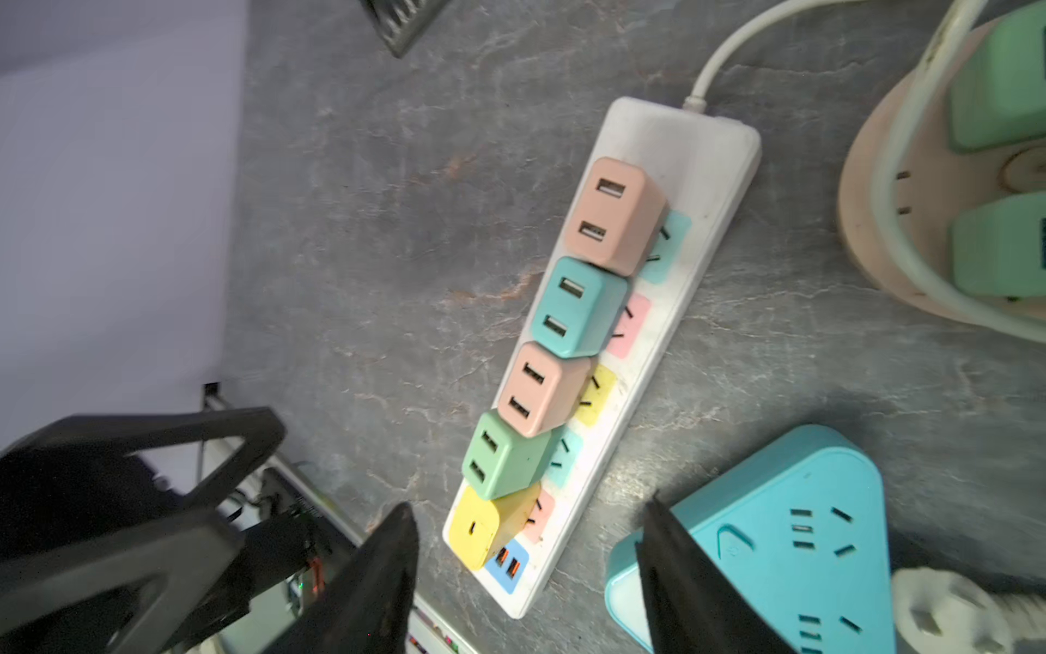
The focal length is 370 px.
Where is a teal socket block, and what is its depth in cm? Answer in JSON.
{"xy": [583, 301], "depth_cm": 16.4}
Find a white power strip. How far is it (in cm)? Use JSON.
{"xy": [695, 151], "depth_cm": 17.8}
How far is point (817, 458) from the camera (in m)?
0.15
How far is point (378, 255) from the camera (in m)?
0.34
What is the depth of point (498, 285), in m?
0.28
